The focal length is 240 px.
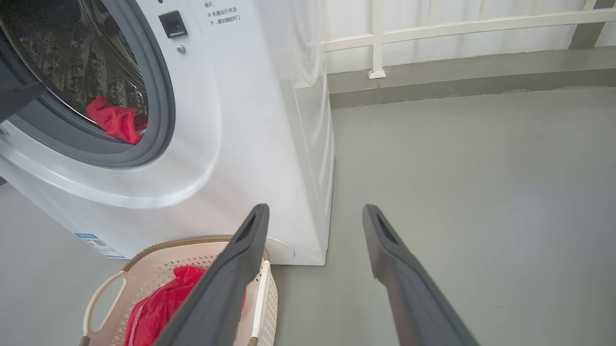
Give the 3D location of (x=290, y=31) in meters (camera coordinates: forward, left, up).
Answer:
(0.270, 0.017, 0.166)

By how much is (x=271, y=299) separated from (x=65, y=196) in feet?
1.341

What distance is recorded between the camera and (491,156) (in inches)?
23.73

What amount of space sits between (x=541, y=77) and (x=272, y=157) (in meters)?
1.019

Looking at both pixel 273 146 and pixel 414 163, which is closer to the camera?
pixel 273 146

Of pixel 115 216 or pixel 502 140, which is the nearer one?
pixel 115 216

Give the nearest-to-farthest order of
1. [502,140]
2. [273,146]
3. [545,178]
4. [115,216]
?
[273,146], [115,216], [545,178], [502,140]

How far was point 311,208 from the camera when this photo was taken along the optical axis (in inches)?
13.64

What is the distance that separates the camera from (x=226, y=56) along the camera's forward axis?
21.4cm

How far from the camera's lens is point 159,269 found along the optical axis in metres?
0.447

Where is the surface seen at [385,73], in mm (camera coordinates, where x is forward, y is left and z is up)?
(973, -332, 422)

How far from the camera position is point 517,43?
89.2cm

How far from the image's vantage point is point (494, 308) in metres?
0.358

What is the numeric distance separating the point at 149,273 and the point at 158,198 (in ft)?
0.515

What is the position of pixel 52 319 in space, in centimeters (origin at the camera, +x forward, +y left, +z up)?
(50.6, 57.0, -32.5)

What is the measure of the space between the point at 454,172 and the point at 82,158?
75.7 centimetres

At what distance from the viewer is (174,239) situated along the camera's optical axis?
46.0 cm

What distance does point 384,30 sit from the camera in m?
0.880

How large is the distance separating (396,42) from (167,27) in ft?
2.909

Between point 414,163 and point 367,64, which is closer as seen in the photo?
point 414,163

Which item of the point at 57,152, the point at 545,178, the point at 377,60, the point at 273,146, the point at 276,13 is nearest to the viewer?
the point at 276,13

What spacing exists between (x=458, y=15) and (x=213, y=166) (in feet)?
3.375

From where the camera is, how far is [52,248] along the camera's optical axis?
688mm
